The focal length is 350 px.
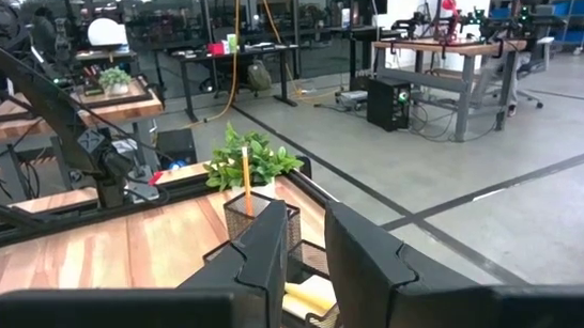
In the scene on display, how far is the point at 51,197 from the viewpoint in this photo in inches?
29.60

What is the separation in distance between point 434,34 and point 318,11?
2069 mm

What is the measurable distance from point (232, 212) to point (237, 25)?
444.0 cm

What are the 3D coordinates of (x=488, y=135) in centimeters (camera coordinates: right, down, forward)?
(185.0, -27.4, 333.2)

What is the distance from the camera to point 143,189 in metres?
0.722

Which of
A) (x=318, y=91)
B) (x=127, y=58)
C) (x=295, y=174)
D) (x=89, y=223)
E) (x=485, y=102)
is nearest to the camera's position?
(x=89, y=223)

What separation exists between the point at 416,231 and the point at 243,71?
352.5 cm

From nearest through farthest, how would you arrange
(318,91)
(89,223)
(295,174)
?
(89,223)
(295,174)
(318,91)

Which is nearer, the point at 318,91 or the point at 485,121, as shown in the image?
the point at 485,121

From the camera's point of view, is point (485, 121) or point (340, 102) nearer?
point (485, 121)

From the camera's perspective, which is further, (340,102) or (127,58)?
(340,102)

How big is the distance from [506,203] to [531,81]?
3762mm

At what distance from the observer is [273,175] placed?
61.8cm

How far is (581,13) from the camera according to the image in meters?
5.801

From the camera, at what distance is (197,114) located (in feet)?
14.406

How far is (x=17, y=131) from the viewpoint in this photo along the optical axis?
1.398 metres

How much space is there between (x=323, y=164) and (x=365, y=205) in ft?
2.333

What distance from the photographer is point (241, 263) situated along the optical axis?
0.217ft

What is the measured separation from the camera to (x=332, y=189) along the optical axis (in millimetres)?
2528

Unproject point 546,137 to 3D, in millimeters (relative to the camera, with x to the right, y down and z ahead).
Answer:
(2288, -242, 3193)

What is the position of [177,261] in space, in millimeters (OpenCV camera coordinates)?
(-184, 155, 551)

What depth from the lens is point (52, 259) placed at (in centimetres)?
56.6

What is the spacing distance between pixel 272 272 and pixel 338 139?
3.417 meters
